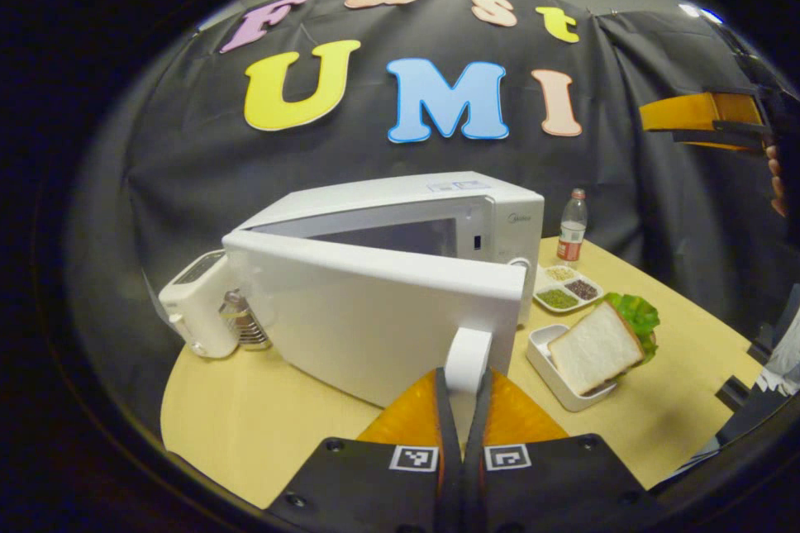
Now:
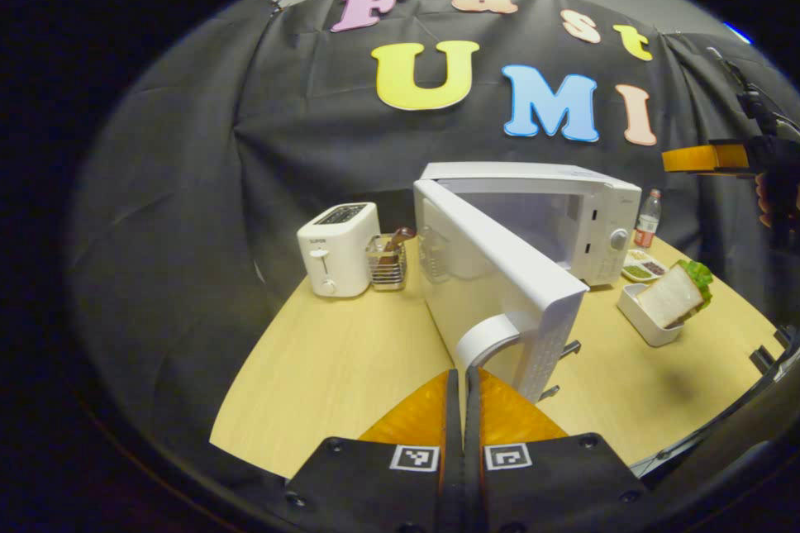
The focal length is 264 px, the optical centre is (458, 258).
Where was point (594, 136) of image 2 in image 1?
[503, 132]
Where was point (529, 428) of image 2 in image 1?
on the gripper
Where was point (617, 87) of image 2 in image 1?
[533, 72]
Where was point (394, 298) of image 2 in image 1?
[264, 357]
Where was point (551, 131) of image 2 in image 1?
[448, 132]
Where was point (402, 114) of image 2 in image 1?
[270, 136]
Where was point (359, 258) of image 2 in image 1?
[214, 319]
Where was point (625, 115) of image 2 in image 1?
[542, 103]
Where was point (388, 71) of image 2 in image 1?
[258, 88]
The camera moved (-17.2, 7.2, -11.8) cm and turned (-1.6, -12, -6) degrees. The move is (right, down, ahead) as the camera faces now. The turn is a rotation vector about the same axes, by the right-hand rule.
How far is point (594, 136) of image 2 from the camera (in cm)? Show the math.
Same point in image 1: (503, 132)
Lens distortion: too large to triangulate
Estimated depth ≈ 77.2 cm
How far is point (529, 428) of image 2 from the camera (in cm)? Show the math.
Same point in image 1: it moves with the camera, so can't triangulate
Estimated depth ≈ 7.8 cm
